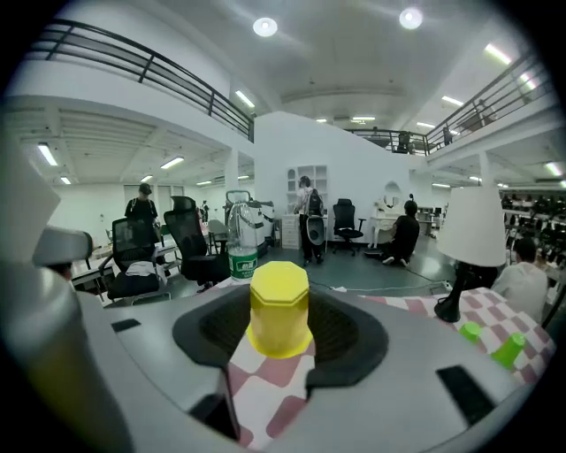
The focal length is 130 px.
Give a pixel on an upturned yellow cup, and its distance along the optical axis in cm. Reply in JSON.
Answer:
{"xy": [279, 310], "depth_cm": 7.2}

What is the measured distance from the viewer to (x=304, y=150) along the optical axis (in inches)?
118.15

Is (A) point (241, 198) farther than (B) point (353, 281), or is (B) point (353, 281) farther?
(B) point (353, 281)

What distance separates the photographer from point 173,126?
153.8 cm

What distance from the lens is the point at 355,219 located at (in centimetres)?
285.7

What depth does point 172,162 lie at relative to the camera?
9.408 ft

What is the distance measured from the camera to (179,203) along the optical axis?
1.135 meters

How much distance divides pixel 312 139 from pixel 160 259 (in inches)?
154.56

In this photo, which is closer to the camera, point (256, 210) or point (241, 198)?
point (241, 198)

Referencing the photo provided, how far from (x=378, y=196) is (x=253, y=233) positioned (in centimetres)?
332.8

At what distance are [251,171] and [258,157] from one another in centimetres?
206.3

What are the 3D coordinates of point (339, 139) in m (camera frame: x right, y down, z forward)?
(1.397, -1.956, 2.709)

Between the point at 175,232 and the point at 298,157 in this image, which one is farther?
the point at 298,157

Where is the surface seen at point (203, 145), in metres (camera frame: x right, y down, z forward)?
(-1.904, -1.923, 2.819)

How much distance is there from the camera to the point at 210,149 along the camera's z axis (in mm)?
3241

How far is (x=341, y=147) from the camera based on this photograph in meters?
2.722

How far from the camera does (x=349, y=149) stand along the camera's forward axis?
267.5 cm

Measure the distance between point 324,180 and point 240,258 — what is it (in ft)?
9.676
